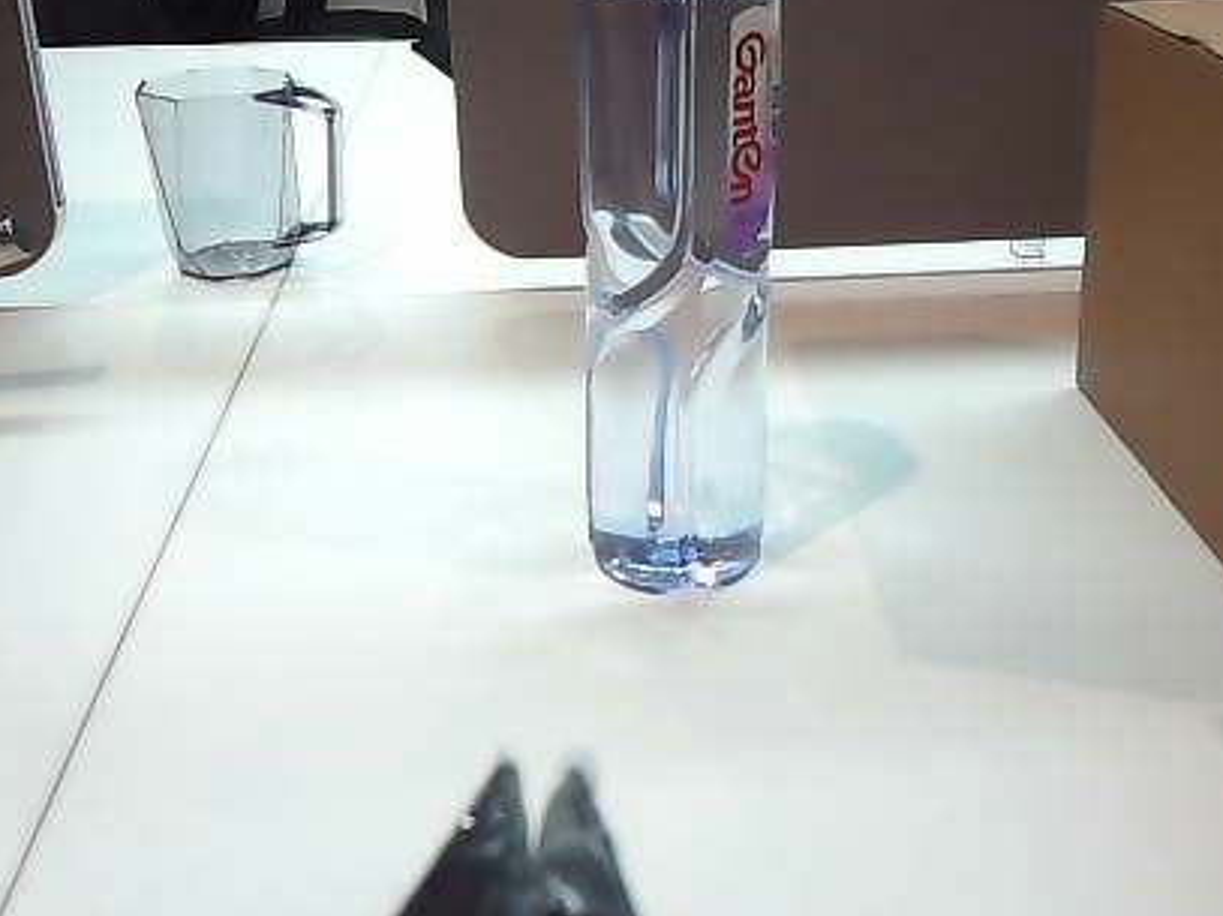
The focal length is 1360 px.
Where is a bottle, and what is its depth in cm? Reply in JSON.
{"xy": [680, 238], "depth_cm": 42.3}
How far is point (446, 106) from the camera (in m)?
1.14
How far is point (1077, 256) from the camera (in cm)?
78.5
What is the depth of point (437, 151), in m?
1.00
